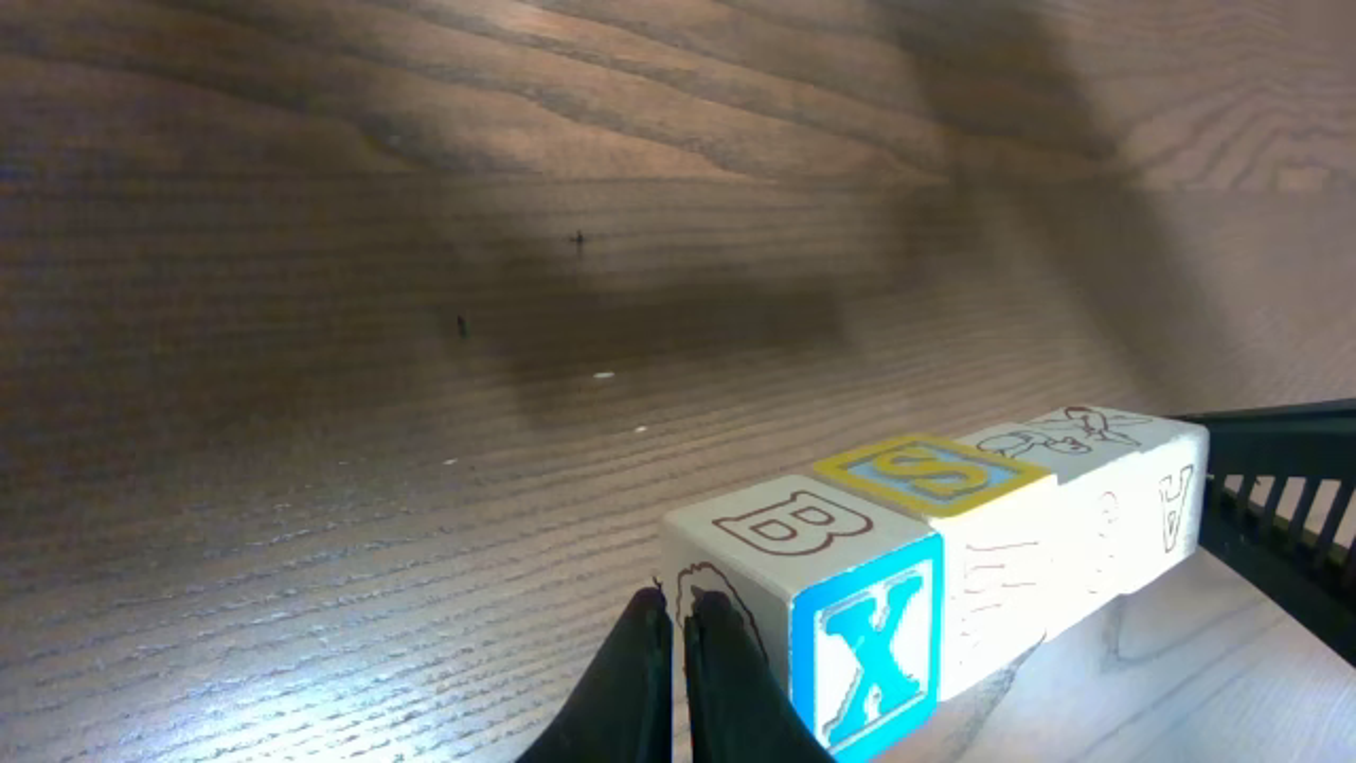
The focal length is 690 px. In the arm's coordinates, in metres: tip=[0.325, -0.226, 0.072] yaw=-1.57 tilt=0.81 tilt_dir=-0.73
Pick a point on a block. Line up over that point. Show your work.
Block: pixel (821, 562)
Spot straight below the gripper: (483, 559)
Error right in the image: about 0.011 m
Error up in the image: about 0.010 m
Image right, in the arm's axes = (cos(yaw), sin(yaw)) = (cos(-1.57), sin(-1.57)) = (0.001, -1.000)
Image up, in the arm's axes = (-sin(yaw), cos(yaw)) = (1.000, 0.001)
Move = error right * image right + error up * image up = 0.011 * (0.001, -1.000) + 0.010 * (1.000, 0.001) = (0.010, -0.011) m
New position = tip + move = (0.325, -0.226) + (0.010, -0.011) = (0.335, -0.237) m
Length of the move = sqrt(0.010^2 + (-0.011)^2) = 0.015 m
Lined up to begin with (within 0.02 m)? 0.015 < 0.02, so yes
